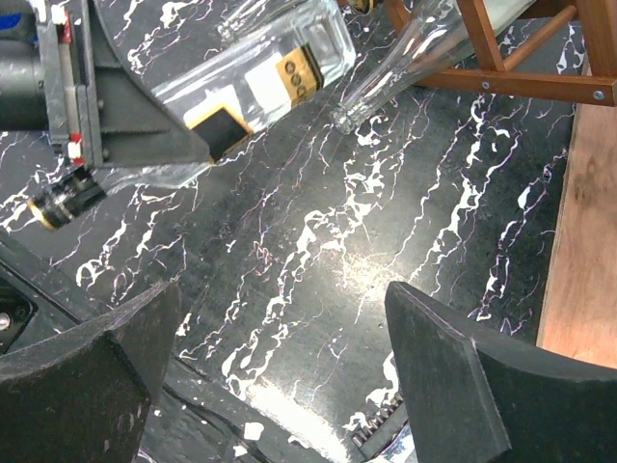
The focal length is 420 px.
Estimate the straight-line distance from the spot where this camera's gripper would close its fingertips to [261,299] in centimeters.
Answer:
31.2

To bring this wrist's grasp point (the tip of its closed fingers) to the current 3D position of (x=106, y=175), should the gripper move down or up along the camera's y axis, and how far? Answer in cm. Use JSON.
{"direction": "up", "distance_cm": 5.9}

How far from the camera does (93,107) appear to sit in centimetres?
23.9

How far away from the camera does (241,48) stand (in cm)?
31.8

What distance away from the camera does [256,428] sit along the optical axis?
16.79 inches

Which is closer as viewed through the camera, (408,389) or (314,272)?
(408,389)

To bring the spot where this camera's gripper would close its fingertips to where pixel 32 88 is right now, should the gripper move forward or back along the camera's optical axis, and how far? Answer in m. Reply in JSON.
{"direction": "forward", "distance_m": 0.096}

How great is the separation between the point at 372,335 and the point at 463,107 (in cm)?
27.8

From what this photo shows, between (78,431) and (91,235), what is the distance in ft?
1.520

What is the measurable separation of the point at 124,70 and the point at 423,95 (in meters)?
0.353

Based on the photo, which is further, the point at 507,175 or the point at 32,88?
the point at 507,175

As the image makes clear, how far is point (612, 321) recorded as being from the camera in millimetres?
414

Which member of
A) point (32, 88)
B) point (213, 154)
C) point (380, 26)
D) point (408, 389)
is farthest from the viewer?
point (380, 26)

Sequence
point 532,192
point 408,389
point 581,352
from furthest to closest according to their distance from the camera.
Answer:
point 532,192
point 581,352
point 408,389

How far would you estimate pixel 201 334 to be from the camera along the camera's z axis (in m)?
0.449

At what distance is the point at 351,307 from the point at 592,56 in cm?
29.3

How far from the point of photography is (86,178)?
10.99 inches

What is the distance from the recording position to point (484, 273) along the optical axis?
0.444 m

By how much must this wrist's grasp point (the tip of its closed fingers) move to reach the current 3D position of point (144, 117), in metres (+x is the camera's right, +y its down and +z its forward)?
(-0.098, -0.095, 0.120)

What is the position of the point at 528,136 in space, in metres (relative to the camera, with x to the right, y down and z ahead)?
(0.244, -0.105, 0.476)

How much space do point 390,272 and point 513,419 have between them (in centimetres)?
38.7

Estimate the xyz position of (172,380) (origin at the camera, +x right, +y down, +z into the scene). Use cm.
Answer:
(-14.9, 16.2, 44.5)

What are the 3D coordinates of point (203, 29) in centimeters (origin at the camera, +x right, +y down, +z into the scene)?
(-13.6, -26.3, 53.7)

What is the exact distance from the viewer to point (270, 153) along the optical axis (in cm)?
49.2

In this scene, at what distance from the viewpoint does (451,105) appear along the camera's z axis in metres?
0.490

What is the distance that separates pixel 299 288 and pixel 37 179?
14.09 inches
